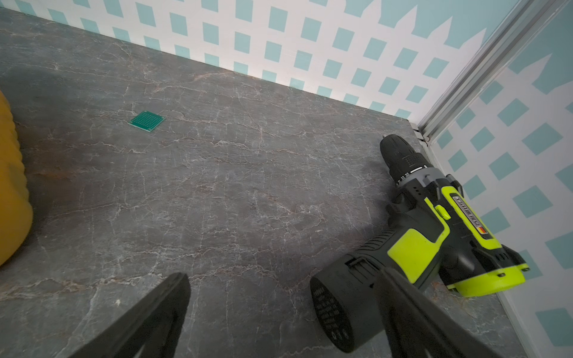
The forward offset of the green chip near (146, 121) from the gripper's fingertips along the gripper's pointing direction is 19.4 centimetres.
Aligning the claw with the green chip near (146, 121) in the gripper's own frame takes 17.7 centimetres left and 2.9 centimetres up.
